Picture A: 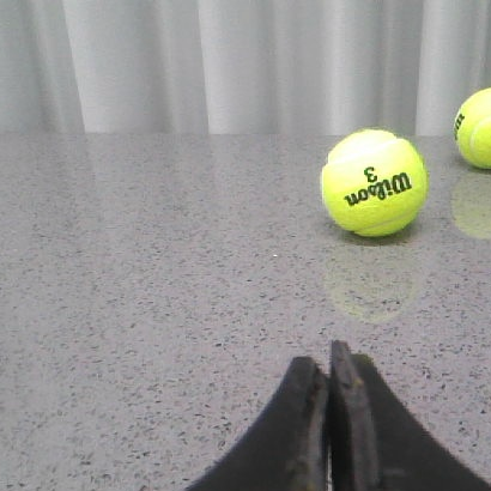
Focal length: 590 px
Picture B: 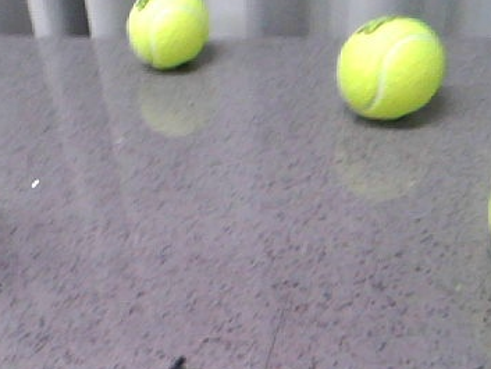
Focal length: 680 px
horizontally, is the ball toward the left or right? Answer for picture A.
right

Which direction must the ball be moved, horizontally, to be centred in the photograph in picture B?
left

